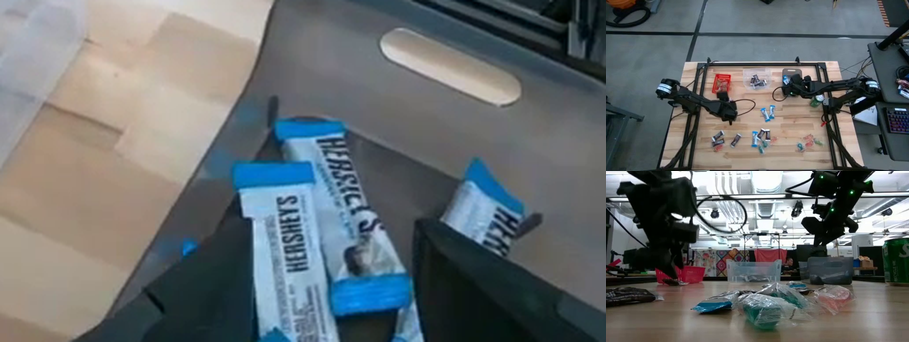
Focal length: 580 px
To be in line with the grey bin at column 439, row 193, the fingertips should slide 5.5 centimeters to the right.
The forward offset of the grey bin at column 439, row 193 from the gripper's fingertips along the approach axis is 14.2 centimeters.
